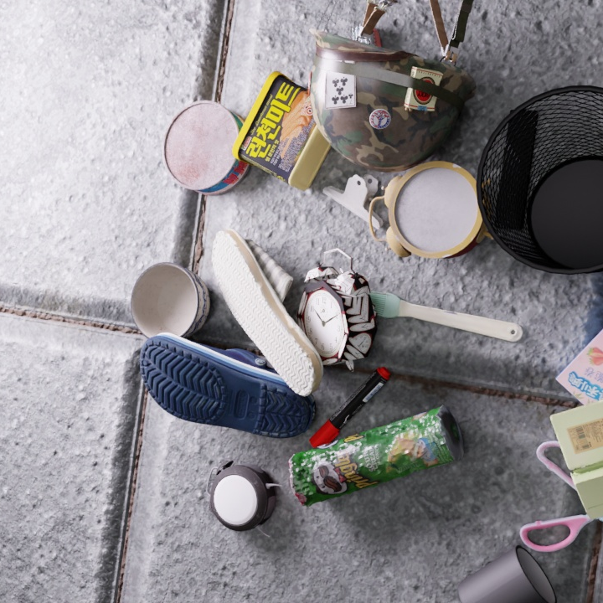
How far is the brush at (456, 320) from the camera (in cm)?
99.6
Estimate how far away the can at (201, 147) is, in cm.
112.0
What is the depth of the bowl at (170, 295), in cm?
111.8
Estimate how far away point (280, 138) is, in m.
1.02
